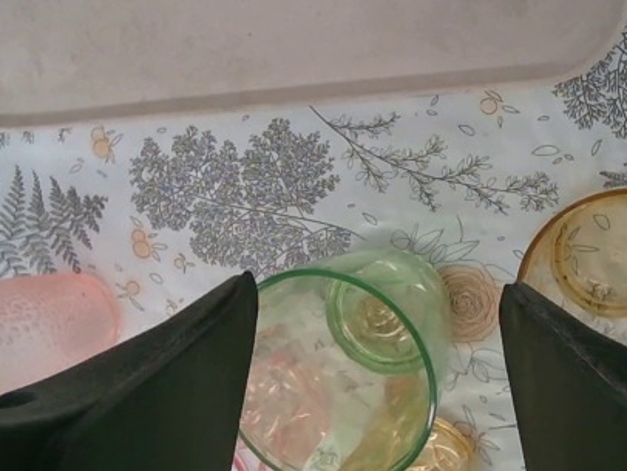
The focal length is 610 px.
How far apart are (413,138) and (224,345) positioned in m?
0.18

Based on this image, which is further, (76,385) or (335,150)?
(335,150)

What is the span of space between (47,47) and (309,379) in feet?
0.75

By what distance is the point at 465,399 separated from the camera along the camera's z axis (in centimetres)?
29.1

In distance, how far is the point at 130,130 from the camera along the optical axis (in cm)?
33.8

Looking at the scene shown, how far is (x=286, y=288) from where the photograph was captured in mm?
235

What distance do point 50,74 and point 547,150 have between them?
0.879ft

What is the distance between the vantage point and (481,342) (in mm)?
283

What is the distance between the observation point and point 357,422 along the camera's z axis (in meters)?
0.27

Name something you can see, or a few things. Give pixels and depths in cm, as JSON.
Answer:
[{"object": "green tumbler", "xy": [352, 380], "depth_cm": 30.8}]

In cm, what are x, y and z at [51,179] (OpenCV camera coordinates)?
(-14.9, -3.2, 36.6)

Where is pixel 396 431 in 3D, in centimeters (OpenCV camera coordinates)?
(3.3, 7.7, 23.9)

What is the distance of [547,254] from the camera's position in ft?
0.82

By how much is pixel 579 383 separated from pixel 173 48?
279mm

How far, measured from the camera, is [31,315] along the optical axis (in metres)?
0.30

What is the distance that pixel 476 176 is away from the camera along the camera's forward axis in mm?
269

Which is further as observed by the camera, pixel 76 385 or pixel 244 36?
pixel 244 36

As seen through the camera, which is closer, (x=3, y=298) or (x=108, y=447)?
(x=108, y=447)
